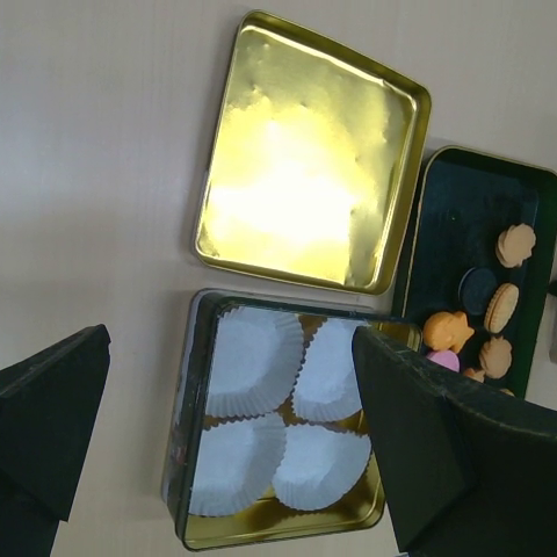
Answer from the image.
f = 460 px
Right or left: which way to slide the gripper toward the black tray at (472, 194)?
right
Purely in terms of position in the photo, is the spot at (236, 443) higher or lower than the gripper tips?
lower
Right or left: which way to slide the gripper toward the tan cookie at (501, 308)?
right
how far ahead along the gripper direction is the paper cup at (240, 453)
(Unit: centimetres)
~3.5 cm
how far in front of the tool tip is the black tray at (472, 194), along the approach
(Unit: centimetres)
~24.3 cm
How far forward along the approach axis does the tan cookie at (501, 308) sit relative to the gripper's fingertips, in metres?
~0.165 m
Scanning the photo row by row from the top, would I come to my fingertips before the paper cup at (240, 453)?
yes
